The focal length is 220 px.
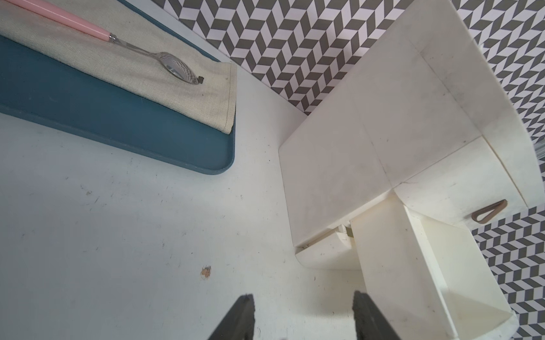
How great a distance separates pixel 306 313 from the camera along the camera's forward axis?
253 mm

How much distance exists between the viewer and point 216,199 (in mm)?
265

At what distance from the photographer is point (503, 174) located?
17.2 cm

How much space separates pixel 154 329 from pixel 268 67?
44.8 cm

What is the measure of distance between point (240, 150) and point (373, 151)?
19.0 centimetres

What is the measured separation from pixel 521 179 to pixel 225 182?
1.035 ft

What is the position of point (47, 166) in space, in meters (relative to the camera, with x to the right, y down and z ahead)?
(-0.180, -0.002, 0.196)

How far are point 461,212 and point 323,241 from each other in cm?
16.6

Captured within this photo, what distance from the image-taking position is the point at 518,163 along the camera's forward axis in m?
0.16

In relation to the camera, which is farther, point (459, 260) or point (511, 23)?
point (511, 23)

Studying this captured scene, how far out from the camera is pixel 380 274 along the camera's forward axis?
0.21 meters

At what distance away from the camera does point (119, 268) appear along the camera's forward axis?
18.5 centimetres

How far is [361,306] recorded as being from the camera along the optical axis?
0.253 feet

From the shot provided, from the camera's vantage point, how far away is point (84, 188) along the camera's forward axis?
0.659 ft

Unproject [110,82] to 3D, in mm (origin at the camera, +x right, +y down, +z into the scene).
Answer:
(-175, -88, 259)

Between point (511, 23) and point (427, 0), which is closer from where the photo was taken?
point (427, 0)

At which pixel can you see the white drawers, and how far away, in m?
(402, 119), 0.206 m

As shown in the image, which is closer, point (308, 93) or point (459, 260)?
point (459, 260)
